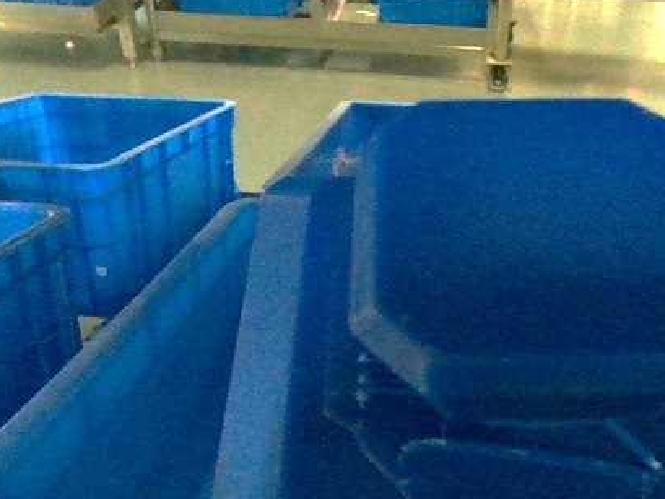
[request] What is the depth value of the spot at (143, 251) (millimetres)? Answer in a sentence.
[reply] The spot at (143, 251) lies at roughly 729 millimetres from the camera.
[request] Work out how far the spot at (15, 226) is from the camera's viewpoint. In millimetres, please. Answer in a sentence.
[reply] From where the picture was taken, the spot at (15, 226) is about 539 millimetres away.
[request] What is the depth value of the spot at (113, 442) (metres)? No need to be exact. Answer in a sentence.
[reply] Relative to the camera, the spot at (113, 442) sits at a depth of 0.33 metres.
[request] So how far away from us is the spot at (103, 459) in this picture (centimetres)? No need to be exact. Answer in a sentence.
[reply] From the viewpoint of this photo, the spot at (103, 459) is 32 centimetres away.
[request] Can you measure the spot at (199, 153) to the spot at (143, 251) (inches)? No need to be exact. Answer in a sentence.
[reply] Going straight from the spot at (199, 153) to the spot at (143, 251) covers 8 inches.
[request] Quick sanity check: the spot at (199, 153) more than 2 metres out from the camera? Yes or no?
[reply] No
